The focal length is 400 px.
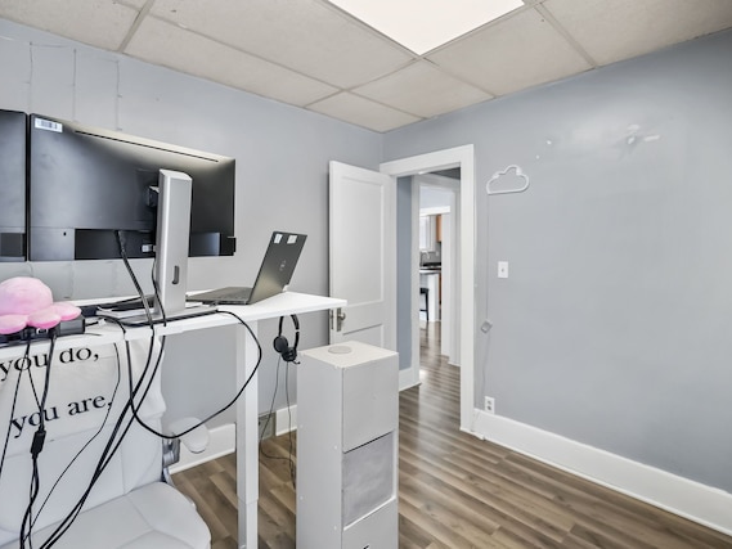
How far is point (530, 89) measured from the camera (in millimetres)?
2599

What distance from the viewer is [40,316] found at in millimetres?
828

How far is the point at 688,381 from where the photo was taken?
83.1 inches

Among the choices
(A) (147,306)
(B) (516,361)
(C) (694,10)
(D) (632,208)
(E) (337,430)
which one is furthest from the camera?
(B) (516,361)

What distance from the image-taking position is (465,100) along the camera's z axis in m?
2.78

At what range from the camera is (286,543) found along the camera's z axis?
176 cm

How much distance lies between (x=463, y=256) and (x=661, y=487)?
5.57ft

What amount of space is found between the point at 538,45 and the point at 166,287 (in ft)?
6.88

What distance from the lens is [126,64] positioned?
2088mm

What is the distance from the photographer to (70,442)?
1.23 m

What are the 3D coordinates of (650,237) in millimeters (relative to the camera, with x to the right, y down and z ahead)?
(1518, -200, 2200)

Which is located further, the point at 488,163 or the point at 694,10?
the point at 488,163

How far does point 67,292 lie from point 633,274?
300 cm

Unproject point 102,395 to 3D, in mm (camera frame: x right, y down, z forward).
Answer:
(-889, 407, 1299)

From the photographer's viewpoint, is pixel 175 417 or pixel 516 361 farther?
pixel 516 361

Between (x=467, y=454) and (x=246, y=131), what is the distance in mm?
2570

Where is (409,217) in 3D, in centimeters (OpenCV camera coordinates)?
(42, -55, 388)

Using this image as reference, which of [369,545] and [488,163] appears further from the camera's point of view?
[488,163]

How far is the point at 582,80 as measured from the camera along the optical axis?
2402mm

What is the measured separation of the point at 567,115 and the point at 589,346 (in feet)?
4.59

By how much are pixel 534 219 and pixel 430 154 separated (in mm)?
973

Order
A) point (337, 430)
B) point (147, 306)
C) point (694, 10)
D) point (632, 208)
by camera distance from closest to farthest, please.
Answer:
point (147, 306)
point (337, 430)
point (694, 10)
point (632, 208)

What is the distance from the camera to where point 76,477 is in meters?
1.23
